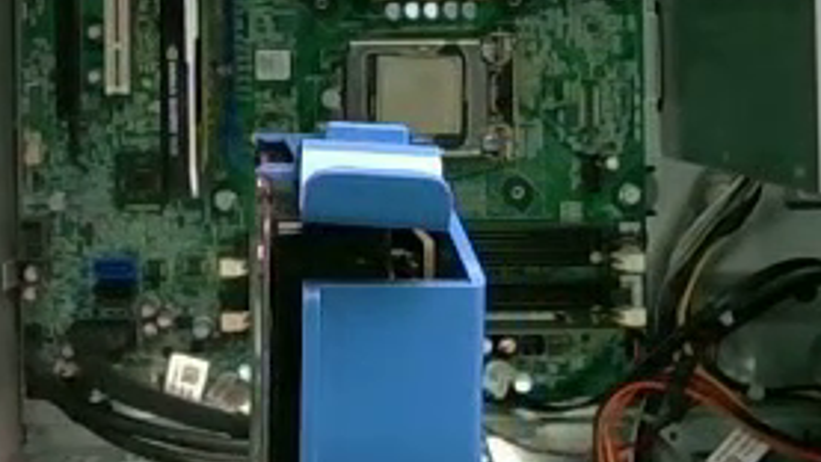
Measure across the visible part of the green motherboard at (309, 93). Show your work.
Real span ≈ 24.1 cm
Edge pixels: (22, 93), (641, 93)
Apparent span = 641 - 22 = 619 px
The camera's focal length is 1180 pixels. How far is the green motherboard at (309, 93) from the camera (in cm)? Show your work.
Depth = focal length · real span / apparent span = 1180 · 24.1 / 619 = 45.9 cm
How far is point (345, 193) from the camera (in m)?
0.128
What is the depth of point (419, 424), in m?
0.123
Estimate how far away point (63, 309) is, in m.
0.458
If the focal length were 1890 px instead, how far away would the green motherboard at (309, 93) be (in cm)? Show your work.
Depth = focal length · real span / apparent span = 1890 · 24.1 / 619 = 73.6 cm
